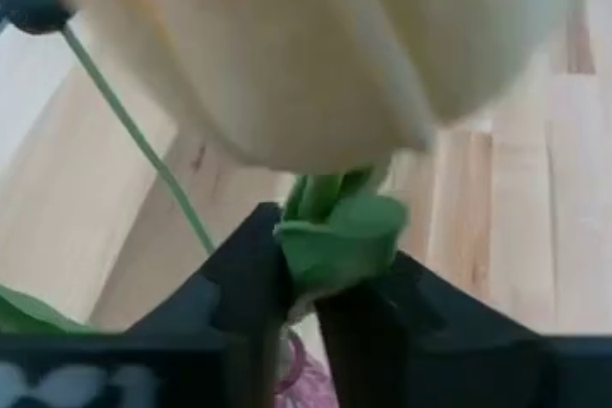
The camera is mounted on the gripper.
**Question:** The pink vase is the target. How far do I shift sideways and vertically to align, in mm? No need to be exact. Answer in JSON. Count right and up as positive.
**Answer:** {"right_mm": 22, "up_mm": -205}

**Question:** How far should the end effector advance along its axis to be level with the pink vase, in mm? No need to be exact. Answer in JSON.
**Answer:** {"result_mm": 154}

